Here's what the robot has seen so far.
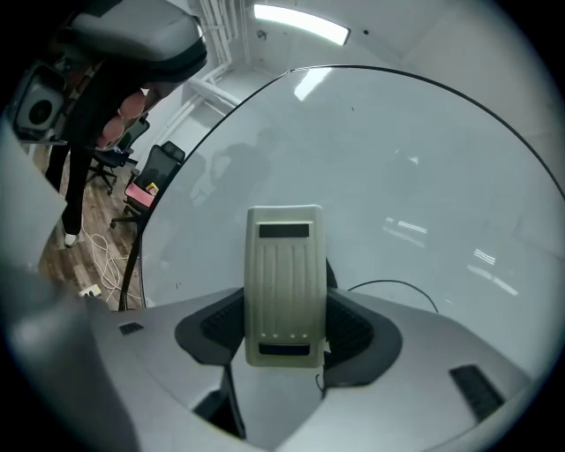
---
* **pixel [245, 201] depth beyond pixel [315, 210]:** 9 centimeters
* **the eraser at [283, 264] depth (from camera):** 8 centimeters
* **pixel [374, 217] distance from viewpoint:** 11 centimeters
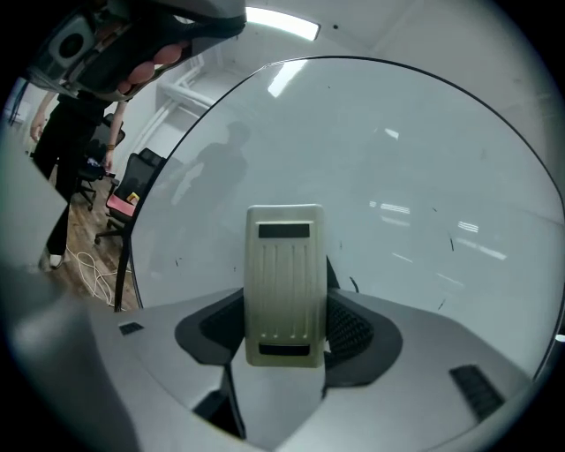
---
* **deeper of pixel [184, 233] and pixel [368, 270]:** pixel [184, 233]
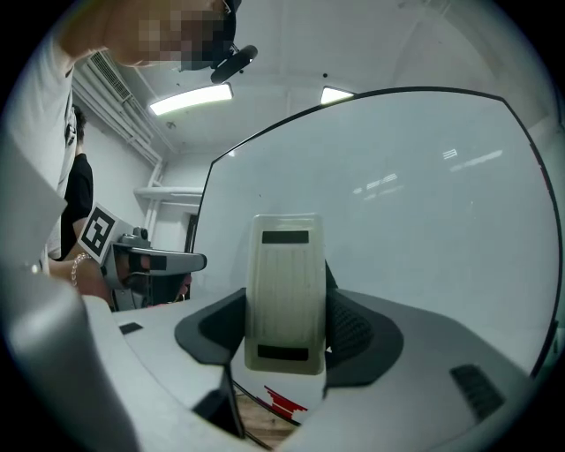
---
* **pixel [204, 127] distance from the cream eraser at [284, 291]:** 284 centimeters
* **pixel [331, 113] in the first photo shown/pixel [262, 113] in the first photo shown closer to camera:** pixel [331, 113] in the first photo shown
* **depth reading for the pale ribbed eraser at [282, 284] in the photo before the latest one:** 8 centimeters
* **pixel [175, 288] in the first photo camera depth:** 18 centimeters
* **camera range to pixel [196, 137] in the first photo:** 183 centimeters
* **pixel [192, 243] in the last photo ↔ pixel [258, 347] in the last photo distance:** 63 centimeters
